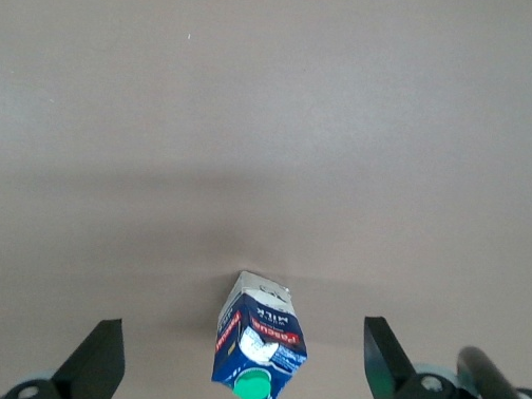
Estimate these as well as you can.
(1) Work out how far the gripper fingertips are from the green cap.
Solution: 9.6 in
